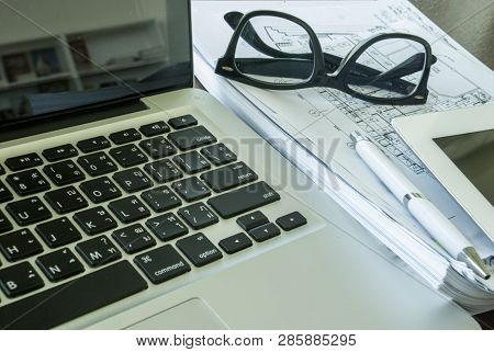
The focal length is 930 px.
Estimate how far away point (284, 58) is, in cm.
62.6
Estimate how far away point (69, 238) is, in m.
0.475
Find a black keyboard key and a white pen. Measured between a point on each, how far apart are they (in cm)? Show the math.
Black keyboard key: pixel (244, 200), depth ~ 51.8 cm
White pen: pixel (419, 205), depth ~ 50.9 cm
Gap in the image plane ~ 9.6 cm
Depth gap = 51.8 - 50.9 = 0.9 cm
Distance = sqrt(gap in the image plane**2 + depth gap**2) = sqrt(9.6**2 + 0.9**2) = 9.6 cm
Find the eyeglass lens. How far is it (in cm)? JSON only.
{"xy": [274, 52], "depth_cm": 63.6}
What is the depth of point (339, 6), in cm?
71.7
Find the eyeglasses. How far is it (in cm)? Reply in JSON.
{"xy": [310, 66], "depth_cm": 62.0}
